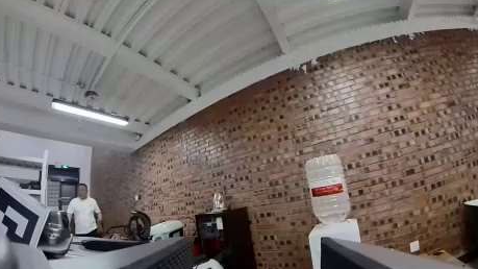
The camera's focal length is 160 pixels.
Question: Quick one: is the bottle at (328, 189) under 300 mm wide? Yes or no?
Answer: Yes

